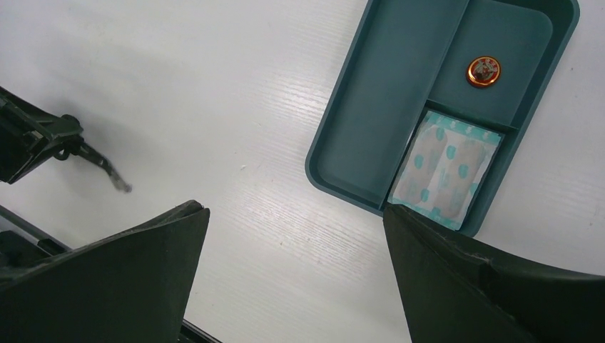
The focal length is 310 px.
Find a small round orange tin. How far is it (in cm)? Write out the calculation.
Pixel: (481, 73)
Endpoints: (483, 56), (483, 87)
Span in pixels = 87 - 56 = 31 px
Actual span ~ 2.6 cm
Depth = focal length * actual span / span in pixels = 310 * 2.6 / 31 = 26.0 cm
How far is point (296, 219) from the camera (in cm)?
31.7
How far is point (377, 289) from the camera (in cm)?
29.4
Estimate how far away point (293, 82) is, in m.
0.316
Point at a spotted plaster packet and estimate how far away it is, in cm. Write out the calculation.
Pixel: (448, 158)
Endpoints: (409, 152), (479, 183)
Span in pixels = sqrt((479 - 409)**2 + (183 - 152)**2) = 77 px
Actual span ~ 6.4 cm
Depth = focal length * actual span / span in pixels = 310 * 6.4 / 77 = 25.8 cm
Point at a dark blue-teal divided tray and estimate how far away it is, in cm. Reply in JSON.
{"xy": [421, 38], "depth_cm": 28.0}
